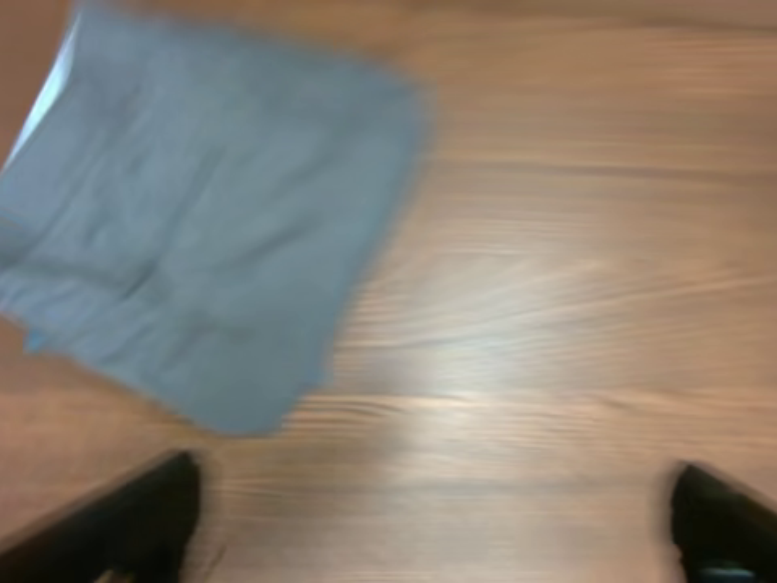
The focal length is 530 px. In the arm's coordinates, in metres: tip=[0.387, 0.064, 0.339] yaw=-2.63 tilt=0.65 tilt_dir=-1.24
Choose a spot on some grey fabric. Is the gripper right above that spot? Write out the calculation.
Grey fabric: at (165, 240)
Going straight down, the gripper lands at: (379, 407)
Error right in the picture ≈ -0.153 m
Error up in the picture ≈ 0.116 m
Picture right, in the arm's axes = (cos(yaw), sin(yaw)) = (cos(-2.63), sin(-2.63)) = (-0.872, -0.490)
Picture up, in the arm's axes = (-sin(yaw), cos(yaw)) = (0.490, -0.872)
Move = error right * picture right + error up * picture up = -0.153 * (-0.872, -0.490) + 0.116 * (0.490, -0.872) = (0.190, -0.026) m
New position = tip + move = (0.387, 0.064) + (0.190, -0.026) = (0.577, 0.038) m
Length of the move = sqrt(0.190^2 + (-0.026)^2) = 0.192 m
Lined up (within 0.02 m)? 0.192 >= 0.02, so no
